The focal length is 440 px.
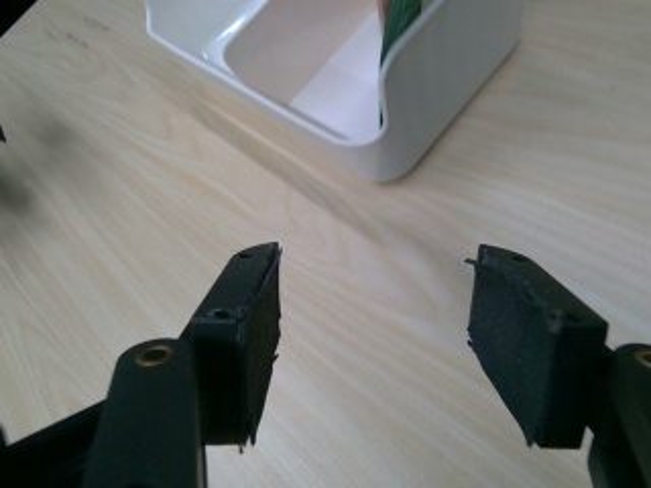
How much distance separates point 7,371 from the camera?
0.974ft

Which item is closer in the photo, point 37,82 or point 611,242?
point 611,242

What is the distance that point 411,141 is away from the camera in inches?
8.44

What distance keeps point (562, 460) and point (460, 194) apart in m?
0.128

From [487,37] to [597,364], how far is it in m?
0.187

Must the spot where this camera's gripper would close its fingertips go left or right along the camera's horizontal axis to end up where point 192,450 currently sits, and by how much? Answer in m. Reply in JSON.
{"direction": "left", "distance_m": 0.026}

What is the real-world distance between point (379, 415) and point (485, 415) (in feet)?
0.151

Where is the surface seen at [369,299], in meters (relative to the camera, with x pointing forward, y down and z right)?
(0.224, 0.028, 0.022)

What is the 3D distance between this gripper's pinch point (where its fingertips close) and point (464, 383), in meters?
0.110

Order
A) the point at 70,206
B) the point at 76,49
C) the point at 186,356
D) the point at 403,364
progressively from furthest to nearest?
the point at 76,49 > the point at 70,206 > the point at 403,364 > the point at 186,356

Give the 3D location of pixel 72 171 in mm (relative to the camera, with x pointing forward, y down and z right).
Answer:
(359, -59, -205)

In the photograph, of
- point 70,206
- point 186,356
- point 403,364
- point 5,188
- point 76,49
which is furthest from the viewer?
point 76,49

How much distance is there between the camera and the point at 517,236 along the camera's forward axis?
210 mm

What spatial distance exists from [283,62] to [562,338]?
0.250 metres

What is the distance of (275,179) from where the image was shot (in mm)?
278

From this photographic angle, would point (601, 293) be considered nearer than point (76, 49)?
Yes

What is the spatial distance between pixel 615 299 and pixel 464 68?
0.410 ft

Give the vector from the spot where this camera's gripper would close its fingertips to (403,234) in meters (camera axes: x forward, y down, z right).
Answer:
(0.119, -0.011, 0.030)

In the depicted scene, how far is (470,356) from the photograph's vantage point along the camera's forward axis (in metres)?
0.196

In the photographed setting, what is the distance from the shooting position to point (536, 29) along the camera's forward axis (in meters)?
0.253

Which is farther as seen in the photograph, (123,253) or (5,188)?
(5,188)

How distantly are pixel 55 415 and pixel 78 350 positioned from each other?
39mm

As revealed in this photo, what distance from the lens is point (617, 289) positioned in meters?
0.186

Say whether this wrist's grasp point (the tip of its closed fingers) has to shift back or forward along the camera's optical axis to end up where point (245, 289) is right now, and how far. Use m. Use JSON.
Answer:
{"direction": "back", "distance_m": 0.031}

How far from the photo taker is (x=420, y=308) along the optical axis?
213mm

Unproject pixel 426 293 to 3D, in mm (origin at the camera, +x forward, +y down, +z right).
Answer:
(215, 24, 49)

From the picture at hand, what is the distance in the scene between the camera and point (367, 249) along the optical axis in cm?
23.6
